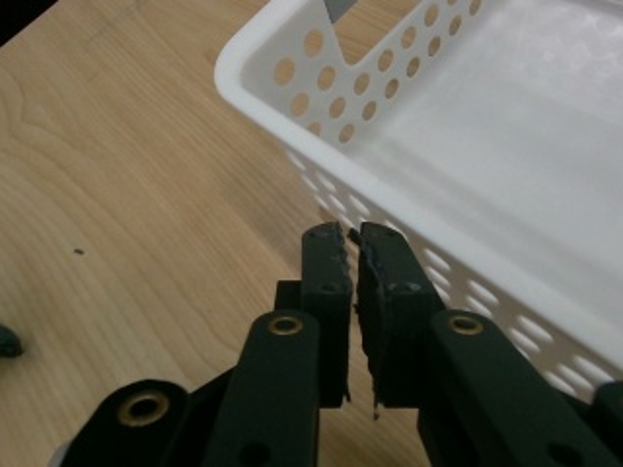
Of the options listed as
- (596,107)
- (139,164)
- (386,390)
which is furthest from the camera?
(139,164)

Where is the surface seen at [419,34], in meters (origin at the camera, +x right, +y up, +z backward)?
(0.044, 0.082, -0.172)

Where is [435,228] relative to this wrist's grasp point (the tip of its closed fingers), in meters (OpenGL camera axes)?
(0.014, 0.007, 0.030)

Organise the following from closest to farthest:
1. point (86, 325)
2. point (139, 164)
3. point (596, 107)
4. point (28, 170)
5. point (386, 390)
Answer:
point (386, 390) → point (596, 107) → point (86, 325) → point (139, 164) → point (28, 170)

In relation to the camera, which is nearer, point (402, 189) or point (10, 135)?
point (402, 189)

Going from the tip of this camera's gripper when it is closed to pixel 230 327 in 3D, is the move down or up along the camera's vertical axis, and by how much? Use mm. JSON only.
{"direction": "down", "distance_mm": 32}

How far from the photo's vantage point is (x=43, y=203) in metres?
0.23

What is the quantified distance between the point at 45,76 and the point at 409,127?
0.817 feet

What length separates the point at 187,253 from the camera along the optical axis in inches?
7.55

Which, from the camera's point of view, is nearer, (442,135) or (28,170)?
(442,135)

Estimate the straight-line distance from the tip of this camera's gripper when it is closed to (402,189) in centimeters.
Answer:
7.4

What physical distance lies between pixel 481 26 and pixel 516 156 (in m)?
0.07

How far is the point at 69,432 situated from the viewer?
0.17m

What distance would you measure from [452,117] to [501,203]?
46 millimetres

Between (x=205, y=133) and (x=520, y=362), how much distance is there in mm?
195

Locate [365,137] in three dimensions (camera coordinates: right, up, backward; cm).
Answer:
(2.4, 4.3, -18.8)

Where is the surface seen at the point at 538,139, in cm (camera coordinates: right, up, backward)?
(9.1, 3.8, -16.9)

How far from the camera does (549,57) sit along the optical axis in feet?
0.60

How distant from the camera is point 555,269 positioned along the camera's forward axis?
5.80 inches

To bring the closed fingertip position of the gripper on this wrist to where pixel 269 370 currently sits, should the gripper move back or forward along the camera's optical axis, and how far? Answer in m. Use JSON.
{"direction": "back", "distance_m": 0.052}

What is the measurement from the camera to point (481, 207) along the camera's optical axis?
0.16 metres

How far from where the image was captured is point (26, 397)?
0.18m

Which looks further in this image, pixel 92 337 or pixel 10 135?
pixel 10 135

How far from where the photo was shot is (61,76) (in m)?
0.28

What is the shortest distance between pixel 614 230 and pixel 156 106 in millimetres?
227

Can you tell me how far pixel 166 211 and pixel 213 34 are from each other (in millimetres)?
120

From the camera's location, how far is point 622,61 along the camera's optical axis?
174mm
